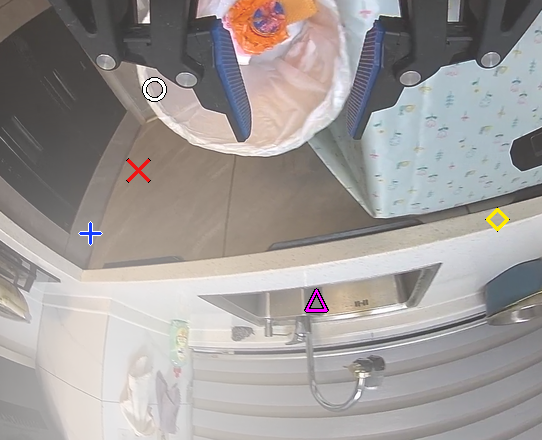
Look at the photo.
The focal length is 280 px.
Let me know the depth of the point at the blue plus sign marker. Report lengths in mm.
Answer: 777
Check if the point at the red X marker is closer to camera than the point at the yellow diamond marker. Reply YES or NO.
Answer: NO
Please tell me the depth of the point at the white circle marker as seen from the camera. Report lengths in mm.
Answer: 292
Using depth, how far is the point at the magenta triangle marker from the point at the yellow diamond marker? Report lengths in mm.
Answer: 662
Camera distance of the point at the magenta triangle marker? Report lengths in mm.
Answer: 937
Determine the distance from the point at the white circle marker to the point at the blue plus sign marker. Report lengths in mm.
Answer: 694
